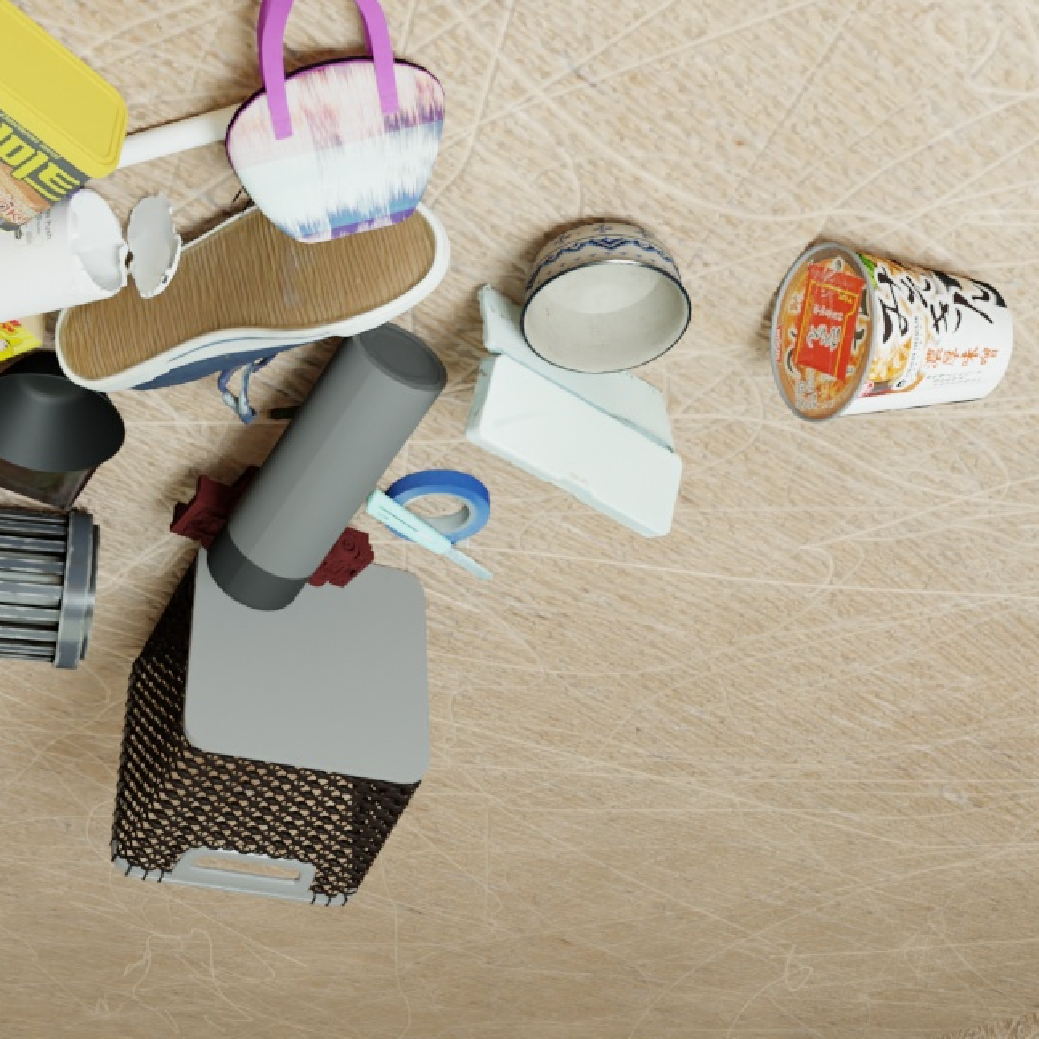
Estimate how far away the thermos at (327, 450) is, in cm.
113.7
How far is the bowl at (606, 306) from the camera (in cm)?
102.6
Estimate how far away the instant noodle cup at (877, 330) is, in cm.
102.4
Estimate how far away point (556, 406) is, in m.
1.053
